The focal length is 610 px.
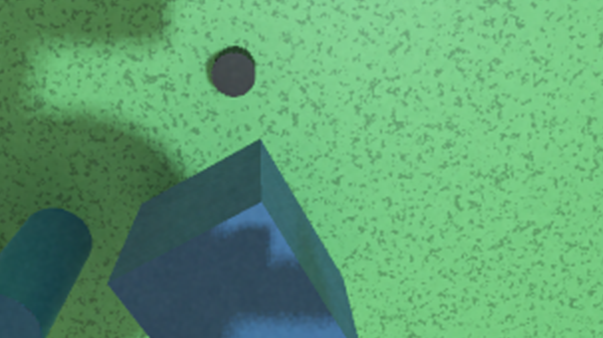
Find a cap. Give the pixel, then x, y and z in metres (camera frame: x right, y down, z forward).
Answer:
(233, 72), at (-0.025, -0.034, 0.223)

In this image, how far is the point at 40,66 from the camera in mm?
232

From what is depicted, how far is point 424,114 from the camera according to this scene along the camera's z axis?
250 millimetres

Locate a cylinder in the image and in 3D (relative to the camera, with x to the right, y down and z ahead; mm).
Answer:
[22, 291], at (-92, 41, 195)

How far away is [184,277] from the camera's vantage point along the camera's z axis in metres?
0.19

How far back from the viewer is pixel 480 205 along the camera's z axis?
0.27 meters

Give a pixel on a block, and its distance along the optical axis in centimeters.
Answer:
[239,291], 19.8 centimeters

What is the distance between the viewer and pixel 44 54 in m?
0.23

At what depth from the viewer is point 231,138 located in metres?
0.25
